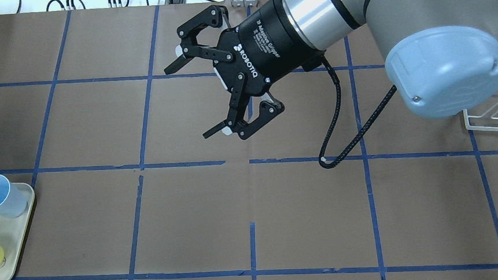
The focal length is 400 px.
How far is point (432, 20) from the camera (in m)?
0.295
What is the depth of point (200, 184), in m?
0.868
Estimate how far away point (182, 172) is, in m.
0.878
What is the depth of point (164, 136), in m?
0.922
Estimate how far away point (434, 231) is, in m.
0.801
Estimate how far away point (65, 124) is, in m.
0.948
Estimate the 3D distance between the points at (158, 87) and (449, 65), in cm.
79.3
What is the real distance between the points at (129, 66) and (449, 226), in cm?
81.2
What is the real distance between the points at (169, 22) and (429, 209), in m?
0.777
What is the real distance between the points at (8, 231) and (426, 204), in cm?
86.6
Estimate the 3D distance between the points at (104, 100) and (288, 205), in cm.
51.1
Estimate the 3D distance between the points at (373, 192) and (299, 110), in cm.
25.0
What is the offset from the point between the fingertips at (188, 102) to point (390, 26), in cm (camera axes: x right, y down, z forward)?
18.5, -2.9, -19.1
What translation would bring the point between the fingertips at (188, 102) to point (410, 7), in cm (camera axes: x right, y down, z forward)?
19.6, -4.0, -20.1
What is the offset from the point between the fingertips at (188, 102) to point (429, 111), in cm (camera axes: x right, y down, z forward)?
21.6, 3.8, -18.9
